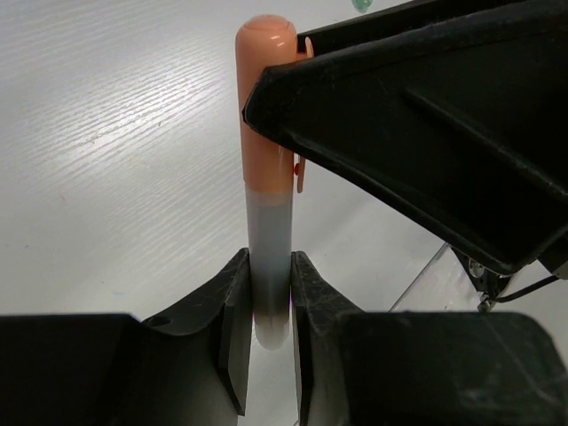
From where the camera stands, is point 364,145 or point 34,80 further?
point 34,80

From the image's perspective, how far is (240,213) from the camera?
0.973 feet

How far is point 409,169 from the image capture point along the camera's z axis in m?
0.081

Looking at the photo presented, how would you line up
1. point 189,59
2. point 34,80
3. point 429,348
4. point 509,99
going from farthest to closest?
point 189,59, point 34,80, point 509,99, point 429,348

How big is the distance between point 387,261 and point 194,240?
203mm

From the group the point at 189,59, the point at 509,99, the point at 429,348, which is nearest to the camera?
the point at 429,348

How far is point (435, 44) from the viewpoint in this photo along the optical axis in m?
0.071

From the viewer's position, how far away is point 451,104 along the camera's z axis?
0.075 m

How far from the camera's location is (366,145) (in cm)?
8.2

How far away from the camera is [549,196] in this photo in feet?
0.257

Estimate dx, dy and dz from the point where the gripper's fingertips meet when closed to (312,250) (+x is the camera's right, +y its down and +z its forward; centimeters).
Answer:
(3.0, 1.4, 17.7)

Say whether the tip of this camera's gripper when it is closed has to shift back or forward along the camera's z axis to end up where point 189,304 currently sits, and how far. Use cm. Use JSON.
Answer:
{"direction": "back", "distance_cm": 6.3}

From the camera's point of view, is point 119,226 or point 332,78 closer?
point 332,78

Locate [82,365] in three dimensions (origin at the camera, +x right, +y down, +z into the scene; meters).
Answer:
(-0.019, 0.014, 0.032)

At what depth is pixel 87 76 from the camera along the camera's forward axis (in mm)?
252

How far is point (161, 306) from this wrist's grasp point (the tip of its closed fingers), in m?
0.150

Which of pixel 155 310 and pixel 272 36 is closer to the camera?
pixel 272 36

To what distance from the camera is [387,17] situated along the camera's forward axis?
0.095 meters

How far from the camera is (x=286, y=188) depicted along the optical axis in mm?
103

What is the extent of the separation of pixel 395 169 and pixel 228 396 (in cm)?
6.1

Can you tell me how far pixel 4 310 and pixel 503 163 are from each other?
27.5 centimetres

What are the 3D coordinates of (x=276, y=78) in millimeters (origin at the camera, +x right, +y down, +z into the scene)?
(-2, -31, 76)

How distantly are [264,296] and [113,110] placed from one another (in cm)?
21.3

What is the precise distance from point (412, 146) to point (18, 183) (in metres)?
0.254

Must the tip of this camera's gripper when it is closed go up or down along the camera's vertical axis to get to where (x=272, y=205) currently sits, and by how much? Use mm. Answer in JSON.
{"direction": "up", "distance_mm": 20}

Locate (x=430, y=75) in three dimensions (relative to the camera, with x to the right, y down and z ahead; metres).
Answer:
(0.031, -0.031, 0.075)

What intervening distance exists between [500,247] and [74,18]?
309 mm
